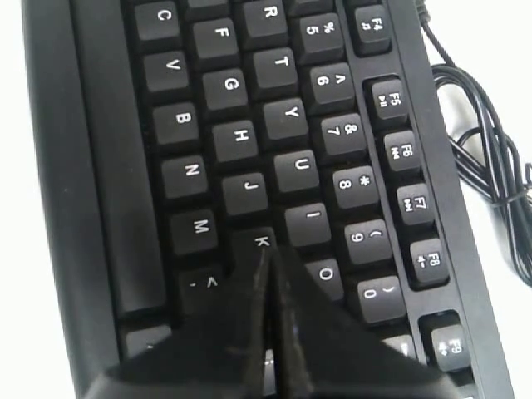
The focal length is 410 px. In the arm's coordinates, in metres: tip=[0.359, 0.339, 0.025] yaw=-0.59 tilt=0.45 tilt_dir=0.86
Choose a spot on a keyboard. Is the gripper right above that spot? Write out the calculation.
Keyboard: at (208, 129)
Spot straight below the gripper: (265, 287)
Gap right in the picture ≈ -0.021 m
Gap up in the picture ≈ 0.055 m
Picture right, in the arm's axes = (cos(yaw), sin(yaw)) = (cos(-0.59), sin(-0.59)) = (0.831, -0.556)
Picture up, in the arm's axes = (-sin(yaw), cos(yaw)) = (0.556, 0.831)
Move = gap right · picture right + gap up · picture up = -0.021 · (0.831, -0.556) + 0.055 · (0.556, 0.831) = (0.013, 0.057) m
Target = tip + move = (0.359, 0.339) + (0.013, 0.057) = (0.372, 0.396) m
Distance to move = √(0.013² + 0.057²) = 0.058 m
Lined up (within 0.02 m)? 0.058 ≥ 0.02, so no
